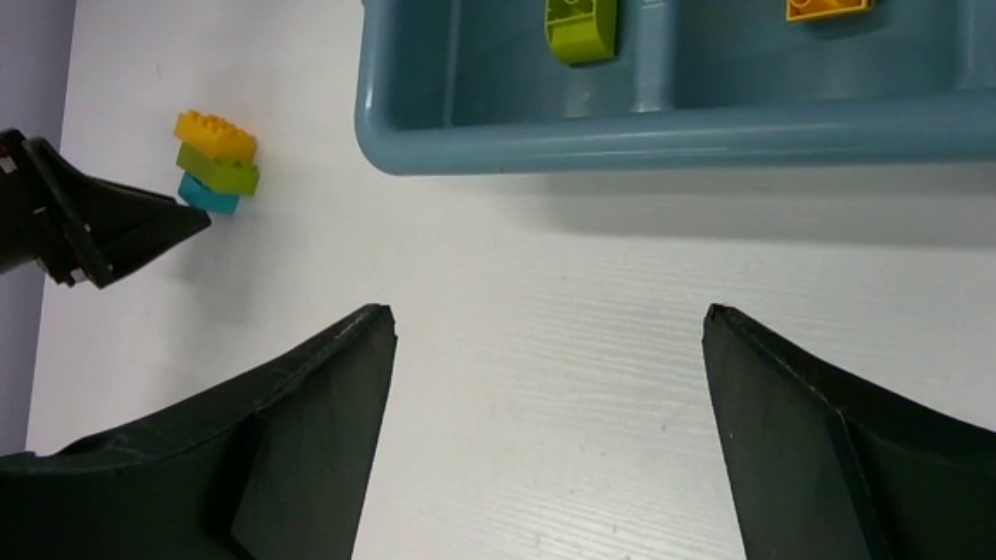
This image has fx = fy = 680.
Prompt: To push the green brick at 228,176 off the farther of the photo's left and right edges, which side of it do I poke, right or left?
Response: left

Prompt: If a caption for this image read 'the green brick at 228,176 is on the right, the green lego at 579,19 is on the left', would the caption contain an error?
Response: yes

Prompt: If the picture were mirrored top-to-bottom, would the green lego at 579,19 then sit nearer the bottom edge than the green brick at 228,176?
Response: yes

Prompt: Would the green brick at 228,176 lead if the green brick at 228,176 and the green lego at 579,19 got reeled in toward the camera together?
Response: no

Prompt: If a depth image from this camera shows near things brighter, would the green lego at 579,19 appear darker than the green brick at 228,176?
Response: no

